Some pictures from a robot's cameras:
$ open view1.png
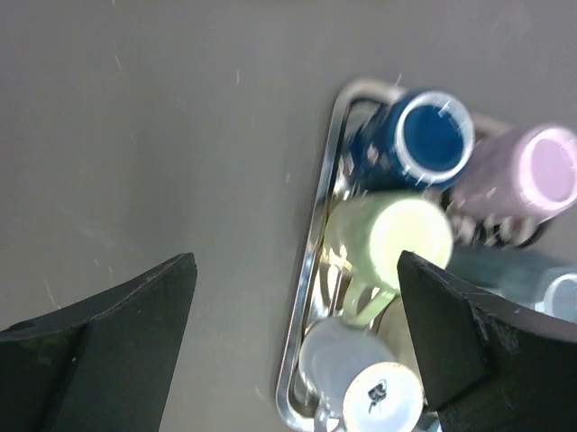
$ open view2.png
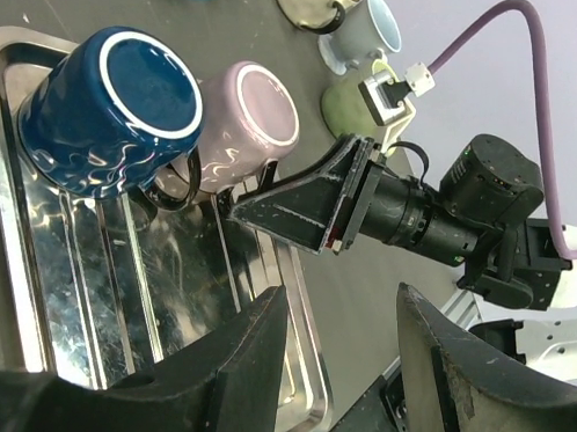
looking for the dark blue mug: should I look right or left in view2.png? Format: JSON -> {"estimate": "left"}
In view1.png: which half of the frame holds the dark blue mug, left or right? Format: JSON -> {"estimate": "right"}
